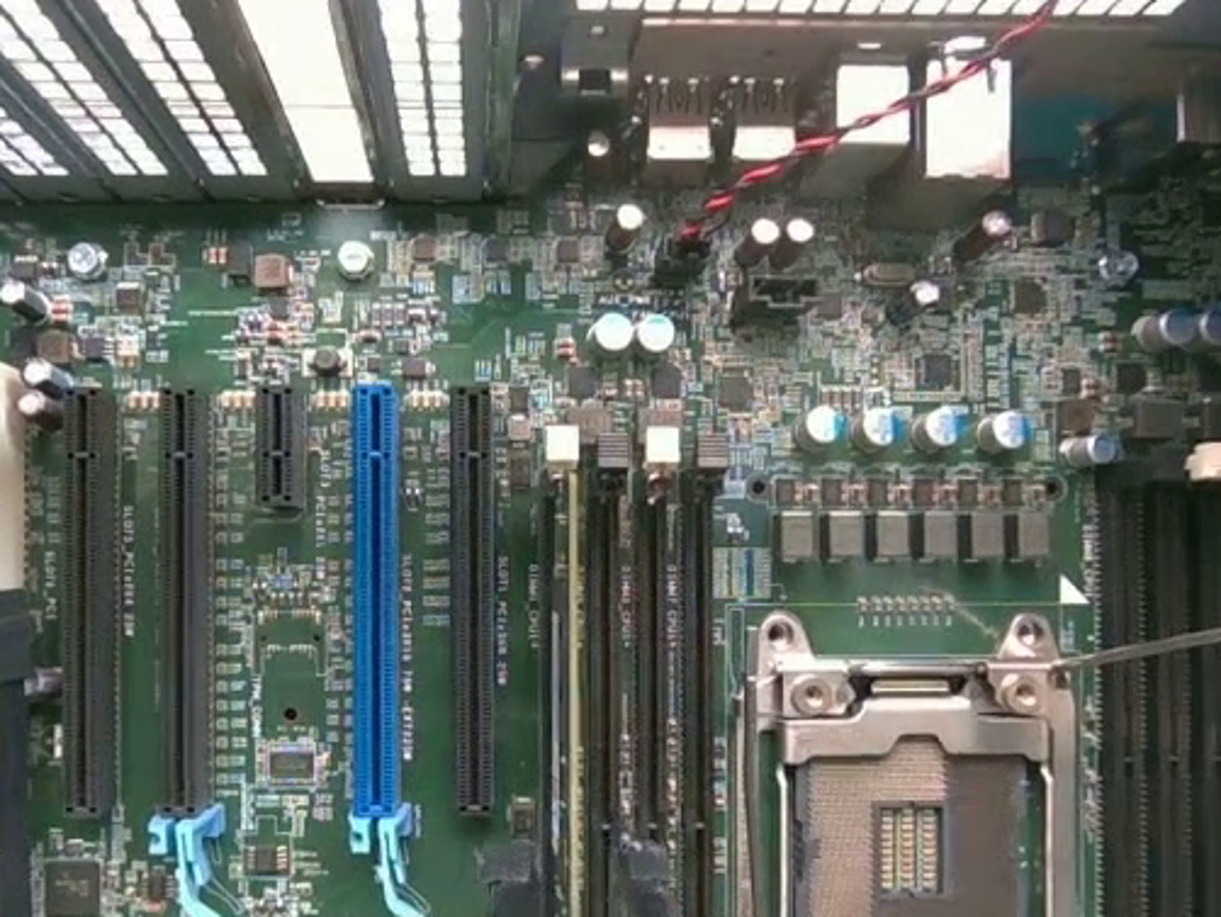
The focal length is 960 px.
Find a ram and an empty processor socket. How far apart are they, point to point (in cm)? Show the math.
Ram: at (572, 692), depth ≈ 20.6 cm
Empty processor socket: at (910, 818), depth ≈ 20.7 cm
Gap in the image plane ≈ 7.9 cm
Depth gap = 20.7 − 20.6 = 0.1 cm
Straight-line distance = √(gap in the image plane² + depth gap²) = √(7.9² + 0.1²) = 7.9 cm
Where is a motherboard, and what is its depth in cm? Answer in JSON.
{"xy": [295, 692], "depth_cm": 20.7}
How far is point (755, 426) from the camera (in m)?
0.210
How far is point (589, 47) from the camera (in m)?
0.180
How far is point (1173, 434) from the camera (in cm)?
20.7
